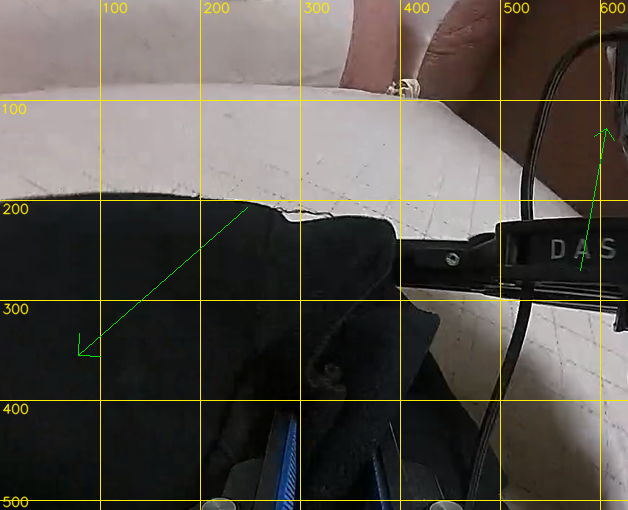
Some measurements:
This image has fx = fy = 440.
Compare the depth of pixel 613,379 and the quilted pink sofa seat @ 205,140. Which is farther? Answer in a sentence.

From the camera's viewpoint, the farther of pixel 613,379 and the quilted pink sofa seat @ 205,140 is the quilted pink sofa seat @ 205,140.

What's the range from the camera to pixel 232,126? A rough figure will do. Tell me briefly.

Along the camera's viewing axis, pixel 232,126 is 16 inches out.

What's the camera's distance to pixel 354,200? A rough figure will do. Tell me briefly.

The range from the camera to pixel 354,200 is 13 inches.

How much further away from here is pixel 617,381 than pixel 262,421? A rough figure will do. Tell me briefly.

Depth-wise, pixel 617,381 exceeds pixel 262,421 by 5 inches.

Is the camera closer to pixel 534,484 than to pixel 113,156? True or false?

true

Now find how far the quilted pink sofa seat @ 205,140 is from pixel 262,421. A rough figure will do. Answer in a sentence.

Pixel 262,421 and the quilted pink sofa seat @ 205,140 are 12 inches apart.

